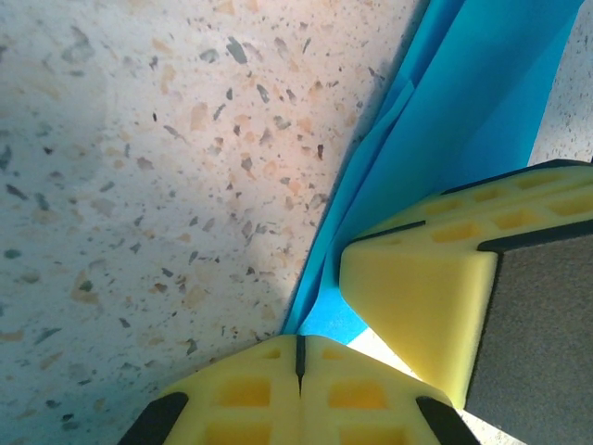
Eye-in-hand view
- Please find the distance between the blue paper sheet @ <460, 116> and the gripper's fingertips. Answer in centimeters. No need to be exact.
- 9 cm
